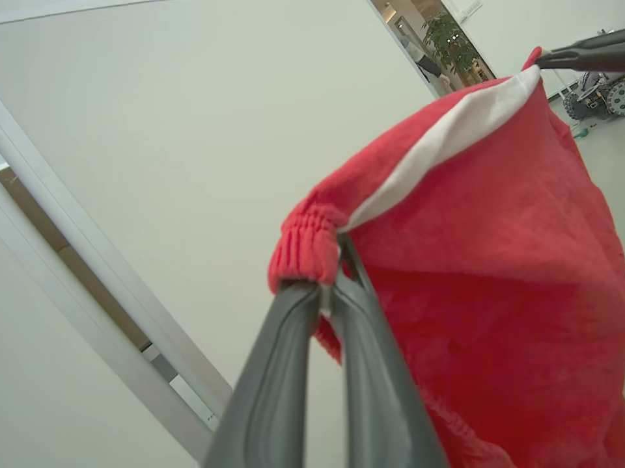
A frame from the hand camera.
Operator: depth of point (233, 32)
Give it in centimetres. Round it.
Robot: approximately 58 centimetres
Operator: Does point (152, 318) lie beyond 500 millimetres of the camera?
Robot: no
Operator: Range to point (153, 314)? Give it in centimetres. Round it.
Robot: approximately 40 centimetres
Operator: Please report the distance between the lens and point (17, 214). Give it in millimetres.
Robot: approximately 342 millimetres
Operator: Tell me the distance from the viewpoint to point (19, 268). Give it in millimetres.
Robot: approximately 360 millimetres
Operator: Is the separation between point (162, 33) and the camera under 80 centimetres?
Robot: yes
